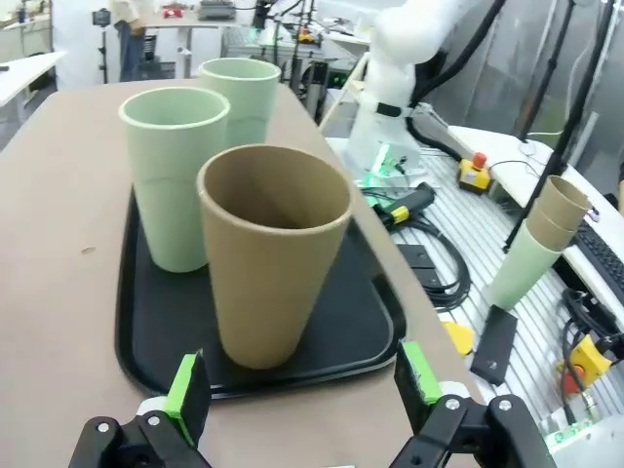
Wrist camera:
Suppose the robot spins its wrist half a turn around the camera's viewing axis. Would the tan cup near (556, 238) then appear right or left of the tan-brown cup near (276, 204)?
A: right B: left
B: left
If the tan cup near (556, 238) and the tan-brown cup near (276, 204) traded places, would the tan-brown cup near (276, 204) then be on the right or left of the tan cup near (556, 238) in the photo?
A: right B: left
A: right
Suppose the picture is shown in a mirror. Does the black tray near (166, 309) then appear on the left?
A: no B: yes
A: no
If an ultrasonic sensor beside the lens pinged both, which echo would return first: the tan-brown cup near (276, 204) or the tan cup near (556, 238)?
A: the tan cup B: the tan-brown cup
B: the tan-brown cup
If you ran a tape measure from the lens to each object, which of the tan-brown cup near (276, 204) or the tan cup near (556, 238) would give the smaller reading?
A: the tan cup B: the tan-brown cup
B: the tan-brown cup
